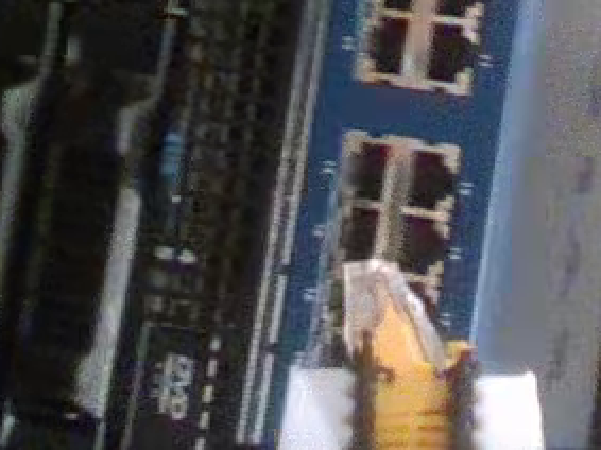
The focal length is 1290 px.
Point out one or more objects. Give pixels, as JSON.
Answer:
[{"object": "yellow cable", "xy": [406, 431]}]

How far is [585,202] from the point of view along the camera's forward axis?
382 mm

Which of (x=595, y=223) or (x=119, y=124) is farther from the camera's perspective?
(x=595, y=223)

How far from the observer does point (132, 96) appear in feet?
0.919

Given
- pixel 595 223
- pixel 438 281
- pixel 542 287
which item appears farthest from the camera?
pixel 595 223

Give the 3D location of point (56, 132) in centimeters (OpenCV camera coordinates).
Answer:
(-5.2, -2.0, 28.5)

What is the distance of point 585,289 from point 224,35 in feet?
0.598

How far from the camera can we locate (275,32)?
27.5cm

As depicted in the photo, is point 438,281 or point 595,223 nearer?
point 438,281

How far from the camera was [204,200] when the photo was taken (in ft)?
0.914

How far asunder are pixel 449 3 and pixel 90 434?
119 millimetres

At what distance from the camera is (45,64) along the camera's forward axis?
0.938 ft

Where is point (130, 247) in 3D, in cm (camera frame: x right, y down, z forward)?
(-3.6, 0.5, 28.2)

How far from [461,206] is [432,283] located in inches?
0.68

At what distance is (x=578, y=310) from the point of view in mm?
407

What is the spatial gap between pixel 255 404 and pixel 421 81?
0.253 ft

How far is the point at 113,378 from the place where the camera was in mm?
285

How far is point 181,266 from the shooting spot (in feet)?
0.920
